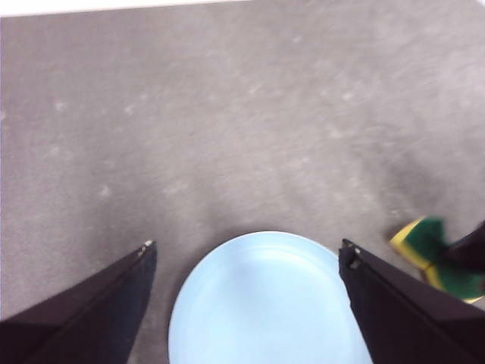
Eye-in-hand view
Q1. How far forward, along the gripper's axis, is the plate at column 266, row 303 from the tips of the jaws? Use a full sentence.
A1. Measured along the approach axis, the fingertips are short of the plate at column 266, row 303 by 6.9 inches.

Q2. vertical gripper-frame offset to the plate at column 266, row 303? Use a full sentence.
A2. In the eye-in-hand camera, the up/down gap between the gripper's aim and the plate at column 266, row 303 is 6.4 inches down.

Q3. Tell me which way, left or right, the TCP should go for the plate at column 266, row 303. Use a full sentence.
A3. To line up with the plate at column 266, row 303, the gripper must shift right.

